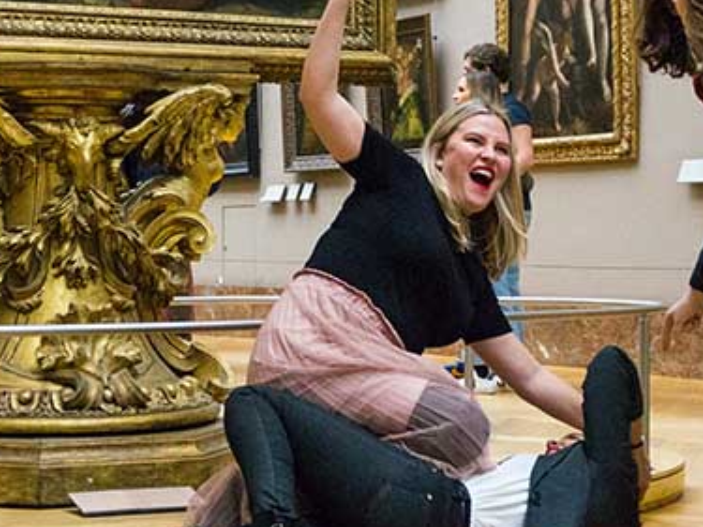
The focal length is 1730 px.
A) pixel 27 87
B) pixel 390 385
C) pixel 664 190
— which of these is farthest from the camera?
pixel 664 190

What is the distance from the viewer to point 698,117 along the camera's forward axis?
10.3 meters

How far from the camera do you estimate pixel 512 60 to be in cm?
1174

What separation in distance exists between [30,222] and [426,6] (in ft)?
25.6

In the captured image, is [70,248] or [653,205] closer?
[70,248]

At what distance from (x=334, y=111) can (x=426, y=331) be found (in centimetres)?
62

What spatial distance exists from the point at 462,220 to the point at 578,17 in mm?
6987

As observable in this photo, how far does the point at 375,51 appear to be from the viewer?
6.06 metres

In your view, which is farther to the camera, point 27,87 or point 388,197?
point 27,87

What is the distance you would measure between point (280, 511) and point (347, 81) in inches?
98.4

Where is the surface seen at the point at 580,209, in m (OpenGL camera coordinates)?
(1.47, 0.35, -11.23)

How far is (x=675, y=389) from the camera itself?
9.71 metres

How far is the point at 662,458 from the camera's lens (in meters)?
5.95

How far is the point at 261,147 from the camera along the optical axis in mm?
15325

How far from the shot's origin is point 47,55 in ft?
17.6

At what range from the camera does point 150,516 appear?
4711 mm

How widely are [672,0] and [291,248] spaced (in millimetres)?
10780

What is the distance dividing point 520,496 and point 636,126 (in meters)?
6.85

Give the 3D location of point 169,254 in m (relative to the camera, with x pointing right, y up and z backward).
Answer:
(-0.59, 0.03, -5.62)

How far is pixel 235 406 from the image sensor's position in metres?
3.99

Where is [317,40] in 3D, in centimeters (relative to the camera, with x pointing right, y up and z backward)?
(-8, 53, -410)

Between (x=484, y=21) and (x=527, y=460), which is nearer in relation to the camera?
(x=527, y=460)

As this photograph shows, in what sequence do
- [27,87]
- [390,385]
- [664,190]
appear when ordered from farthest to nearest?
1. [664,190]
2. [27,87]
3. [390,385]
